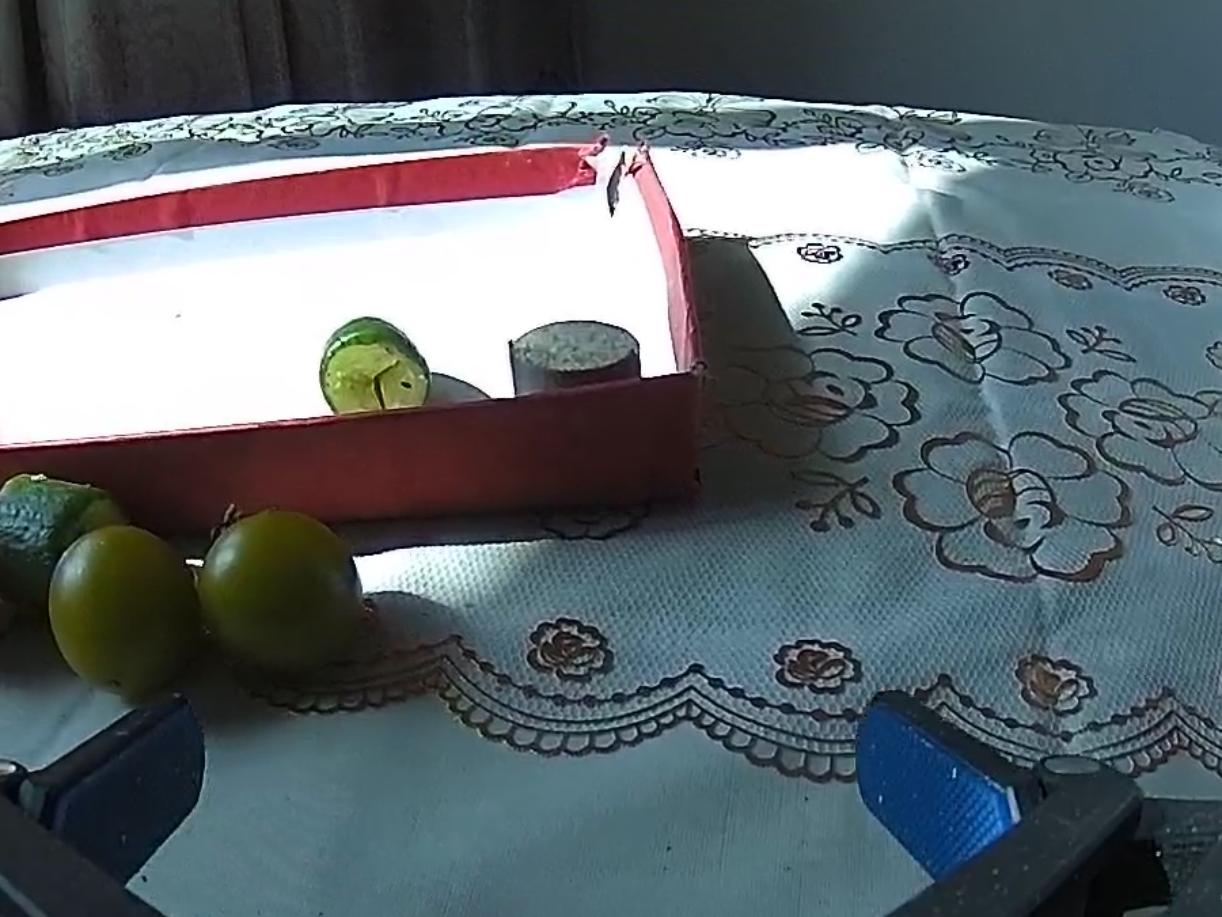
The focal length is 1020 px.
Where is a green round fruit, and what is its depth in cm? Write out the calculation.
Location: (280, 583)
Opposite edges: (257, 514), (302, 673)
Apparent size = sqrt((302 - 257)**2 + (673 - 514)**2) = 165 px
True size ~ 3.4 cm
Distance from the camera = focal length * true size / apparent size = 1020 * 3.4 / 165 = 21.0 cm
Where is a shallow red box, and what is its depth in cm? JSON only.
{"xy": [490, 220], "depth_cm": 39.7}
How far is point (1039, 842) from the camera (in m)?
0.073
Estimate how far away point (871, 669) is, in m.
0.198
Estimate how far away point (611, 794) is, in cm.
18.1
